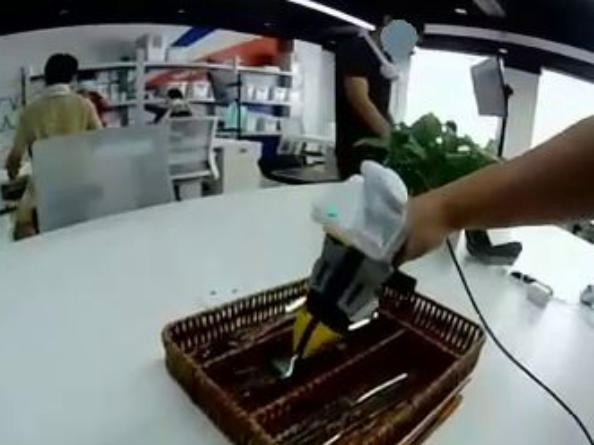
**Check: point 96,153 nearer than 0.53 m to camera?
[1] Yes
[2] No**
2

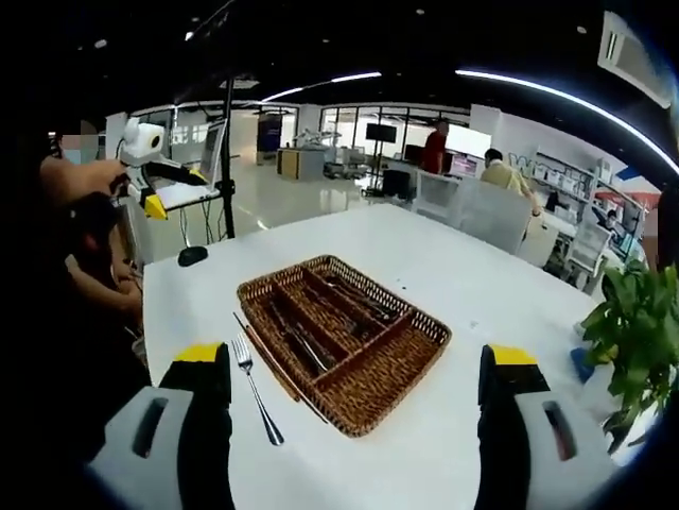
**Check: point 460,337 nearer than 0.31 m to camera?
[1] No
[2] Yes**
1

